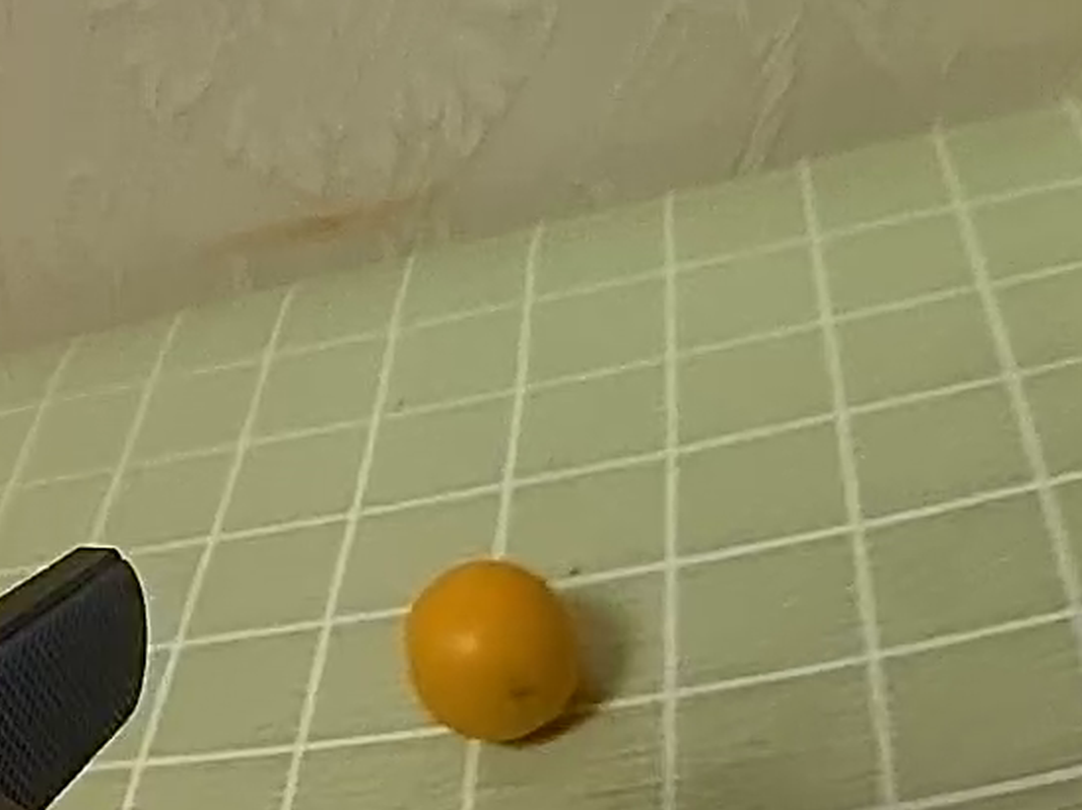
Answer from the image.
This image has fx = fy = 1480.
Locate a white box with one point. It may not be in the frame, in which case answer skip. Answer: skip
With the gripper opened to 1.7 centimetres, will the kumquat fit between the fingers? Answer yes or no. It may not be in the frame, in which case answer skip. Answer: no
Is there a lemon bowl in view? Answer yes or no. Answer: no
